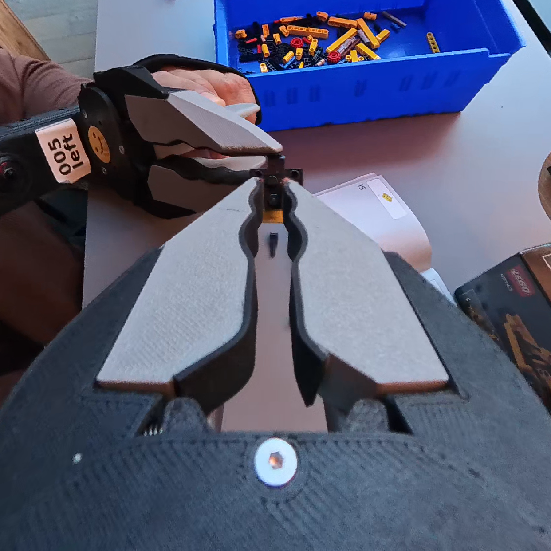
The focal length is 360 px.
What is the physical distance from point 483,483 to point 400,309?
0.034 meters

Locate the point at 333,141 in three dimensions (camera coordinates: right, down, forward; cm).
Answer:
(6.8, -15.9, 39.4)

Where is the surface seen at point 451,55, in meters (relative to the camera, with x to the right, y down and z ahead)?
(0.159, -0.201, 0.293)

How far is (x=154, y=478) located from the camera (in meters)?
0.053

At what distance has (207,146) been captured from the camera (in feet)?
0.526

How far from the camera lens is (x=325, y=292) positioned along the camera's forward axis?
8.4cm

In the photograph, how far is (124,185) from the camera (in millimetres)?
233

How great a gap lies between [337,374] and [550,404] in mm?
271

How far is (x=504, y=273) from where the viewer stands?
254 millimetres

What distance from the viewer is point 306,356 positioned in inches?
2.97

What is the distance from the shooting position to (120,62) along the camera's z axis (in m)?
0.440

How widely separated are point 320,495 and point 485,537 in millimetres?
20

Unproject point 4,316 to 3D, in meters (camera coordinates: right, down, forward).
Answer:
(-0.216, 0.028, 0.293)

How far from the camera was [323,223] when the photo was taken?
0.346 ft

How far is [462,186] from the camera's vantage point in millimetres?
372
